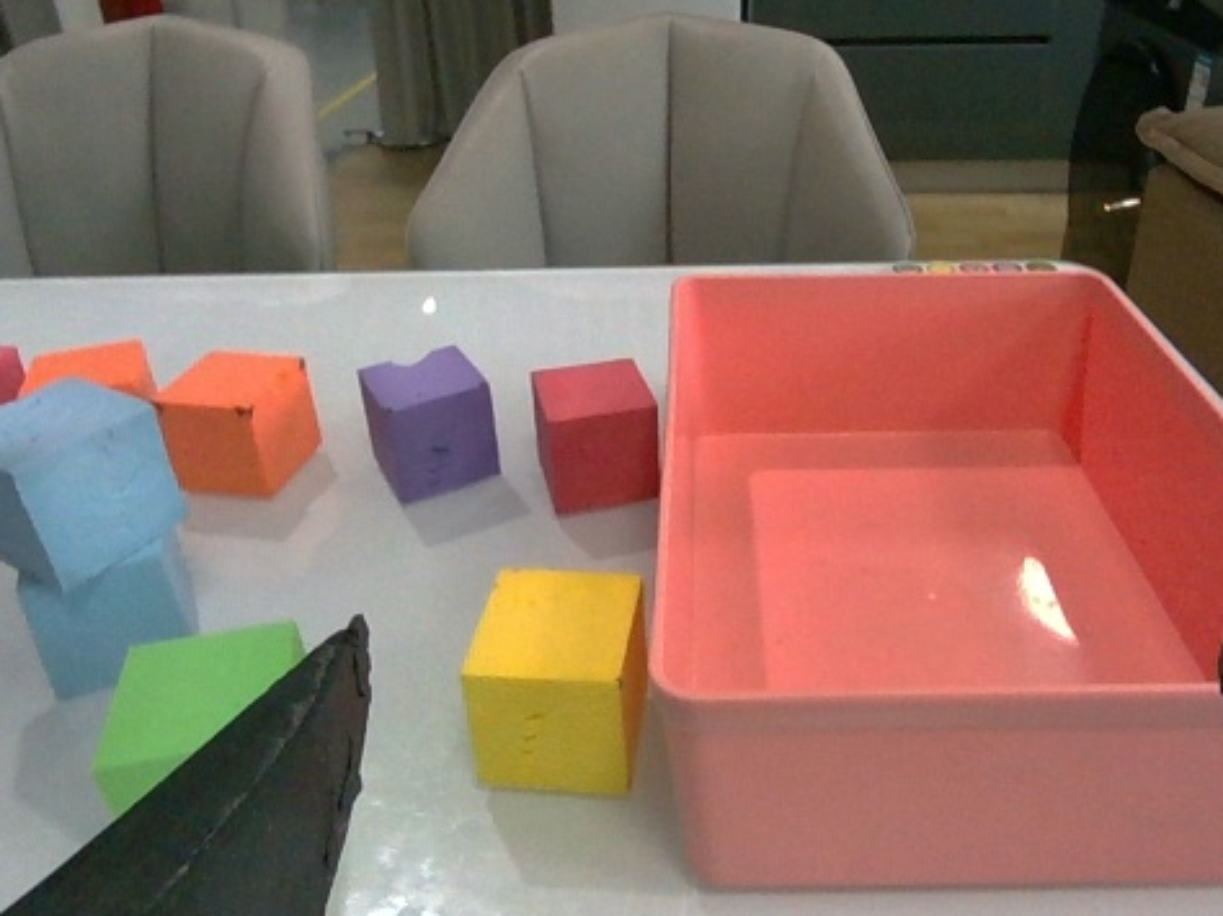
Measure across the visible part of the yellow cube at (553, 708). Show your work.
True span ~ 8.7 cm
Edge pixels: (550, 792), (559, 570)
Apparent span = sqrt((559 - 550)**2 + (792 - 570)**2) = 222 px
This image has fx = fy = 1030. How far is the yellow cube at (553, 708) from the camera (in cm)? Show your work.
Distance from the camera = focal length * true span / apparent span = 1030 * 8.7 / 222 = 40.4 cm
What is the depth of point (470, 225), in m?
0.981
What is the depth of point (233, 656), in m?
0.384
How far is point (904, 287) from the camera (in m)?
0.583
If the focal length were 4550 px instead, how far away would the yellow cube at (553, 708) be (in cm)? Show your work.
Distance from the camera = focal length * true span / apparent span = 4550 * 8.7 / 222 = 178.3 cm
